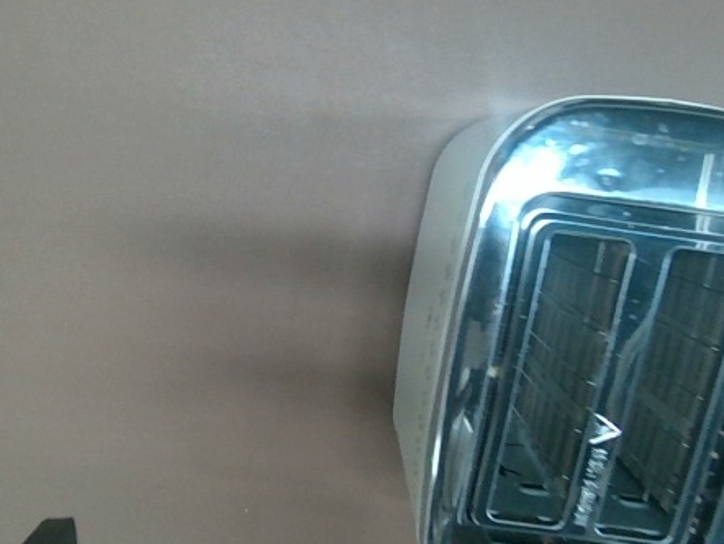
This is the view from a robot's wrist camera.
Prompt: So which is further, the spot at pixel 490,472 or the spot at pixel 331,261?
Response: spot at pixel 331,261

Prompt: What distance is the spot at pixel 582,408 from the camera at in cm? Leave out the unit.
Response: 29.8

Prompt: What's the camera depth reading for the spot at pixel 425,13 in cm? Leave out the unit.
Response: 43.4

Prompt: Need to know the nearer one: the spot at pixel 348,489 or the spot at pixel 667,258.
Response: spot at pixel 667,258

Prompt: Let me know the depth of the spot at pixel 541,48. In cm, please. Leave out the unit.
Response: 44.1

